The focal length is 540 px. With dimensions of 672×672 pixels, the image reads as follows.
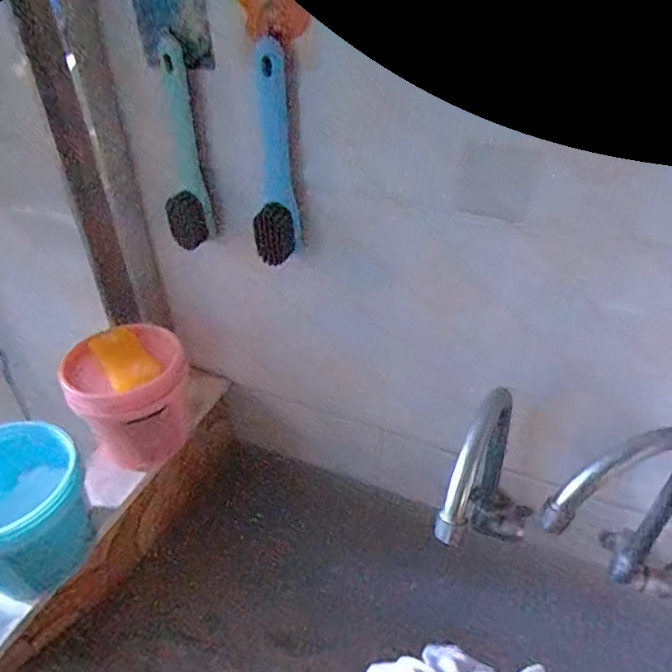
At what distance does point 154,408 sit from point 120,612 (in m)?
0.21

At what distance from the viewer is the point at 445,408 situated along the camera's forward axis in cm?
61.5

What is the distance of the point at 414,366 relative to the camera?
621 millimetres

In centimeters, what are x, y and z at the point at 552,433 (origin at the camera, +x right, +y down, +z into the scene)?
(22.5, 10.1, 56.1)

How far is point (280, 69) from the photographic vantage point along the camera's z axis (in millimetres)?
452

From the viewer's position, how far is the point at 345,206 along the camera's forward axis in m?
0.52

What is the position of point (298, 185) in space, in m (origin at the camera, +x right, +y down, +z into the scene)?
(-0.036, -0.143, 0.513)

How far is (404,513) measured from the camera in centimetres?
63.6

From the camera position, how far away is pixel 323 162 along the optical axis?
0.50m

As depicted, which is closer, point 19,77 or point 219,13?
point 219,13

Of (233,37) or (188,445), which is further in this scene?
(188,445)

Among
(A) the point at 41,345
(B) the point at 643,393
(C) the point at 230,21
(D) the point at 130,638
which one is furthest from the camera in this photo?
(A) the point at 41,345

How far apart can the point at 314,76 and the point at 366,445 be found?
16.39 inches

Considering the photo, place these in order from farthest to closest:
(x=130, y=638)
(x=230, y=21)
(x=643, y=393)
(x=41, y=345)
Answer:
(x=41, y=345) > (x=130, y=638) > (x=643, y=393) > (x=230, y=21)

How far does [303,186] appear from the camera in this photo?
0.51 meters

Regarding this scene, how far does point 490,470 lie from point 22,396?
3.055 feet

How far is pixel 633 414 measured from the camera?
50.8cm

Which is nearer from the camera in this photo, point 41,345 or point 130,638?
point 130,638

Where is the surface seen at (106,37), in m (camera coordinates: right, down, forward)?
(-0.219, -0.285, 0.517)

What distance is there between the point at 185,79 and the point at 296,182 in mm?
138

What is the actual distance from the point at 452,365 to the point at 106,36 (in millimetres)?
478

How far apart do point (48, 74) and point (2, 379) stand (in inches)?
25.92

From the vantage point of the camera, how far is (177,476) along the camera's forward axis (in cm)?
67.3
